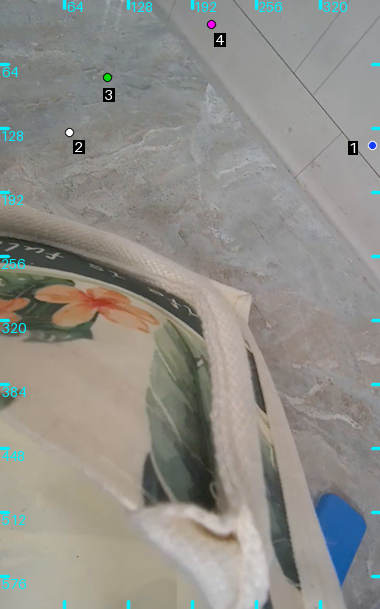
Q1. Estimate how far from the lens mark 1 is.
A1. 492 mm.

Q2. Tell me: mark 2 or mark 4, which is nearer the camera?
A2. Mark 2.

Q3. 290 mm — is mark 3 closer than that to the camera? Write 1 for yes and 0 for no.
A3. 0

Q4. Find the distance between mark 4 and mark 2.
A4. 272 mm.

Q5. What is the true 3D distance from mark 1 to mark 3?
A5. 314 mm.

